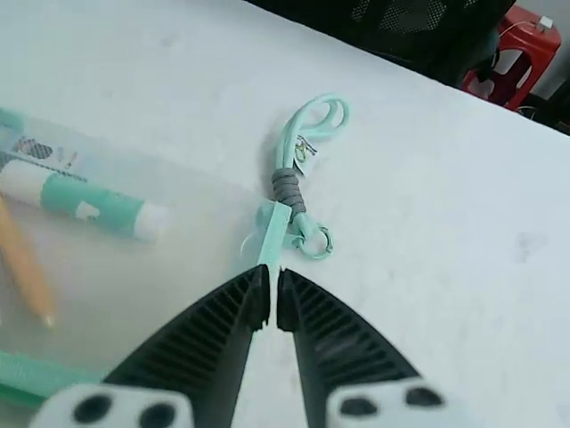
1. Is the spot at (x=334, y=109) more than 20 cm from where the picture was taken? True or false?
True.
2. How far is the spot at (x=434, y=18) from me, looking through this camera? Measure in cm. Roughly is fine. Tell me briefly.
Looks like 55 cm.
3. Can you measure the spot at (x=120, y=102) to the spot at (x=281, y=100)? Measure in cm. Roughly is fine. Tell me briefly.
About 12 cm, straight-line.
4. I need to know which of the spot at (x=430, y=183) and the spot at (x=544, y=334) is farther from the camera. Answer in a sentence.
That would be the spot at (x=430, y=183).
